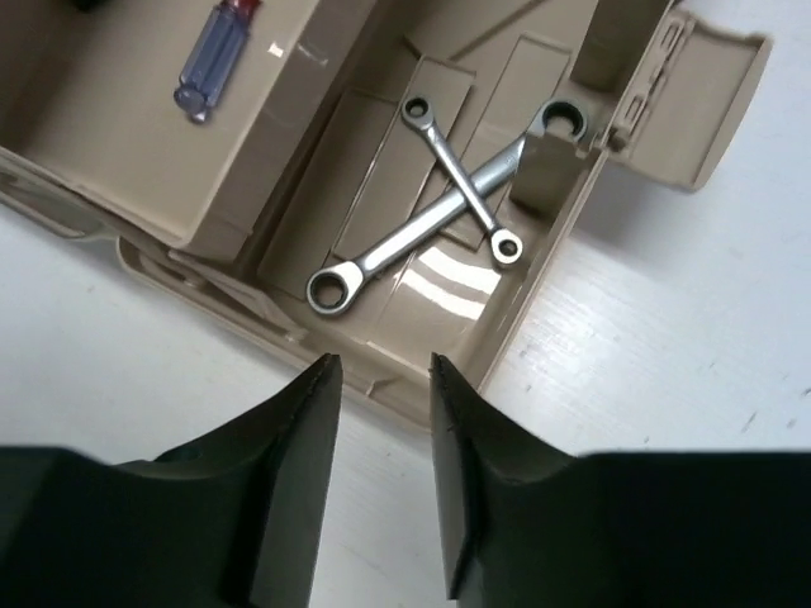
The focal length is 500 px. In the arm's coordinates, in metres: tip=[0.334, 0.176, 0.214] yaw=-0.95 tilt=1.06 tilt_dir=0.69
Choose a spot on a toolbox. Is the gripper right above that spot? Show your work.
Toolbox: at (223, 209)
Spot straight below the gripper: (433, 384)
Error right in the picture ≈ -0.078 m
Error up in the picture ≈ 0.069 m
Picture right, in the arm's axes = (cos(yaw), sin(yaw)) = (cos(-0.95), sin(-0.95)) = (0.582, -0.813)
Picture up, in the arm's axes = (-sin(yaw), cos(yaw)) = (0.813, 0.582)
Move = error right × picture right + error up × picture up = -0.078 × (0.582, -0.813) + 0.069 × (0.813, 0.582) = (0.011, 0.104) m
Target = tip + move = (0.334, 0.176) + (0.011, 0.104) = (0.345, 0.280) m
Length of the move = √(0.011² + 0.104²) = 0.105 m
Lined up (within 0.02 m)? 0.105 ≥ 0.02, so no
